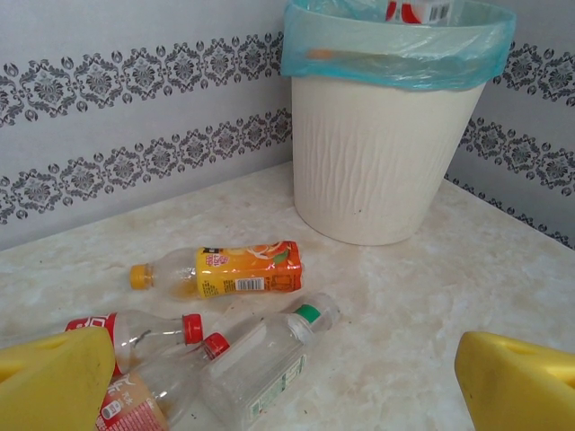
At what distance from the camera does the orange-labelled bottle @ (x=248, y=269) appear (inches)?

Around 16 in.

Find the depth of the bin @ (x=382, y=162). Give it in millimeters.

Around 424 mm.

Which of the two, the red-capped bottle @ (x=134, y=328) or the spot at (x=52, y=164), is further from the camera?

Looks like the spot at (x=52, y=164).

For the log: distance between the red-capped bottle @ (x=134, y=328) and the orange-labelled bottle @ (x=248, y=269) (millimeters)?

I'd say 135 mm.

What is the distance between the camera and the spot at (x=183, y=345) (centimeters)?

I'd estimate 36 cm.

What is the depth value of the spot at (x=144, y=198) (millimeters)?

It's 596 mm away.

